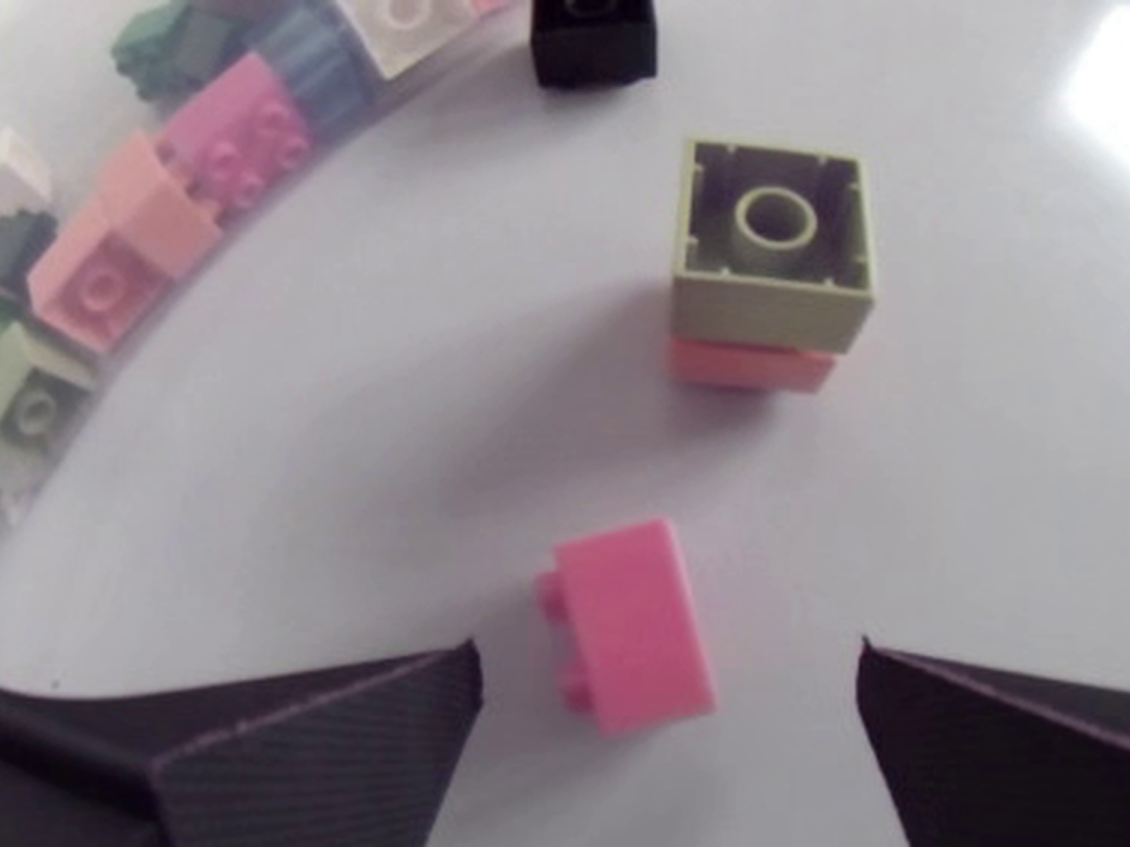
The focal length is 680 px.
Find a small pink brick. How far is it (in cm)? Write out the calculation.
Pixel: (633, 621)
Edge pixels: (599, 536), (648, 726)
Apparent size = sqrt((648 - 599)^2 + (726 - 536)^2) = 196 px
Physical size ≈ 3.1 cm
Distance = focal length * physical size / apparent size = 680 * 3.1 / 196 = 10.8 cm
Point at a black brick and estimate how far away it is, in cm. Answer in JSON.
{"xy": [597, 37], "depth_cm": 14.0}
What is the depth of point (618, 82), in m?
0.16
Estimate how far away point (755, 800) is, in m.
0.13
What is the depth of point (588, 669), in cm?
10.2
